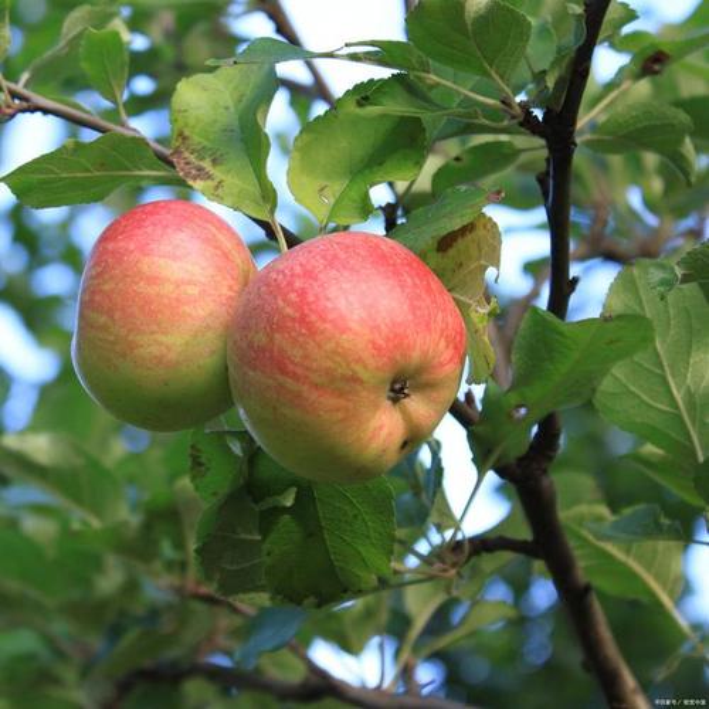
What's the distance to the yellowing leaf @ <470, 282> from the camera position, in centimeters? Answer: 58.5
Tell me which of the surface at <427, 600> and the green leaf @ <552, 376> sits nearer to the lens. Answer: green leaf @ <552, 376>
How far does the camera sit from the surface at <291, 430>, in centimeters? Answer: 53.3
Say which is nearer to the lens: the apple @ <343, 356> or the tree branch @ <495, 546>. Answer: apple
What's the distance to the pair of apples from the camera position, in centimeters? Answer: 53.4
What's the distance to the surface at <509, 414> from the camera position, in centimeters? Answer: 58.8
